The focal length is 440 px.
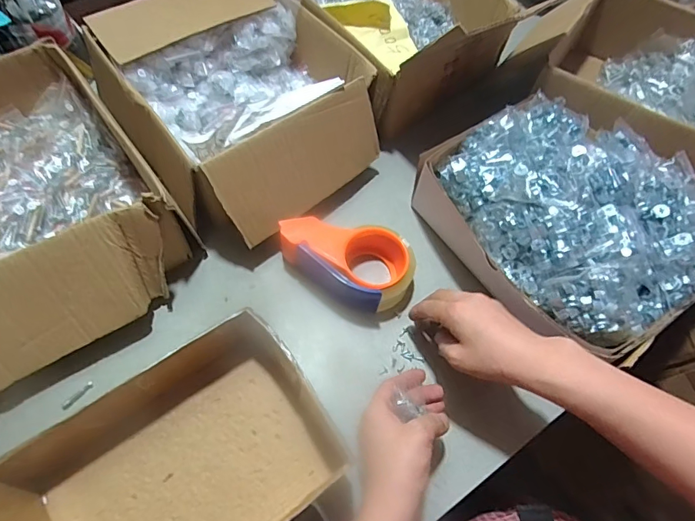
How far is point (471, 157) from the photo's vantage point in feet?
1.67

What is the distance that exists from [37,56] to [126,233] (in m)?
0.30

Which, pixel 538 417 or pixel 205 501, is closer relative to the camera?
pixel 205 501

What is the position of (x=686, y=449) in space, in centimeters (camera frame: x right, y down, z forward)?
(25.1, 14.0, 32.2)

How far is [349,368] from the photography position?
49.8 centimetres

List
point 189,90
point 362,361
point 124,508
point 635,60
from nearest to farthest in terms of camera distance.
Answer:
point 124,508, point 362,361, point 189,90, point 635,60

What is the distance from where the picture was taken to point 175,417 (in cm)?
42.9

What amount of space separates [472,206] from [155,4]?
1.712ft

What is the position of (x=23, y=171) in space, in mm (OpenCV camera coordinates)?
(-408, -112, 548)

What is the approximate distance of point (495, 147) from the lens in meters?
0.51

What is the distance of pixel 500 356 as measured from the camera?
0.39 metres

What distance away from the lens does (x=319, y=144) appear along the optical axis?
0.54 m

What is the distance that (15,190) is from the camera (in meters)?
0.54

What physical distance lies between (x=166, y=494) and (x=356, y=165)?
1.395 feet

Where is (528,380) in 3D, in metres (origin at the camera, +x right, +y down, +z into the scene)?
(0.157, 0.104, 0.377)

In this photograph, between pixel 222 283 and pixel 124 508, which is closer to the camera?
pixel 124 508

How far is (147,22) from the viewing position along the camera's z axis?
0.60 metres

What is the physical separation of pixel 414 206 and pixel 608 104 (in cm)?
27.5

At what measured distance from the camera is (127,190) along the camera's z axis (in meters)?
0.57

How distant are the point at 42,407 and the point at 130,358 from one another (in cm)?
9.5

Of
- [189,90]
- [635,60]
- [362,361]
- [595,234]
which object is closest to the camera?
[595,234]

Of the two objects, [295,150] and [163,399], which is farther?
[295,150]

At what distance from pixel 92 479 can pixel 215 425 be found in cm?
11.9
